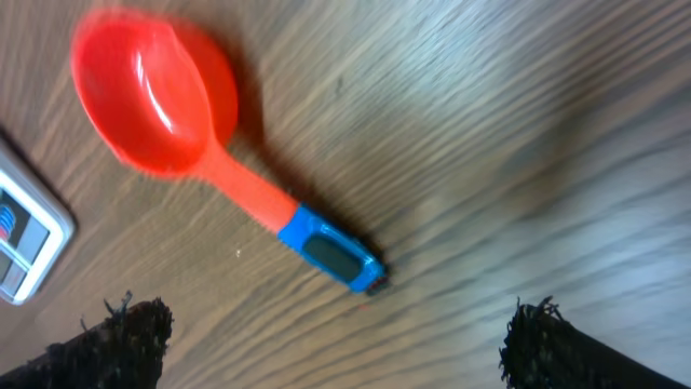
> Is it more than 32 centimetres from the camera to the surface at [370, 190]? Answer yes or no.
no
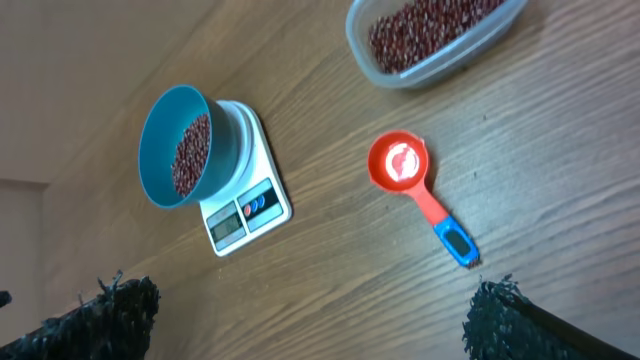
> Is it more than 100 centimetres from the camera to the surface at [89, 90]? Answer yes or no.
no
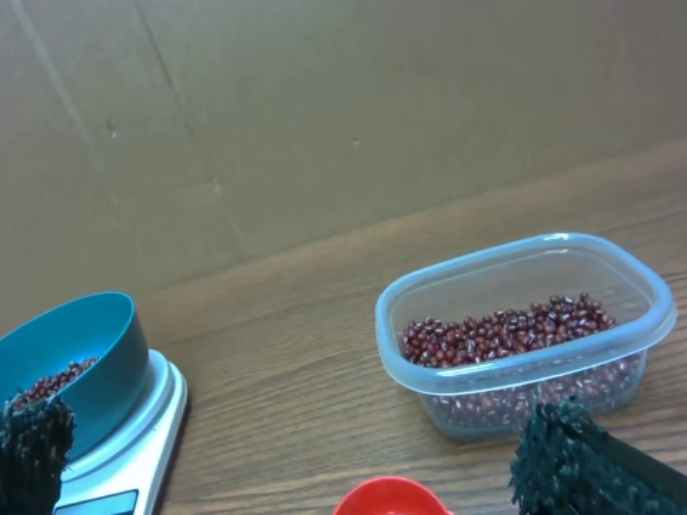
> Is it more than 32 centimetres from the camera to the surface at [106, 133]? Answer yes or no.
yes
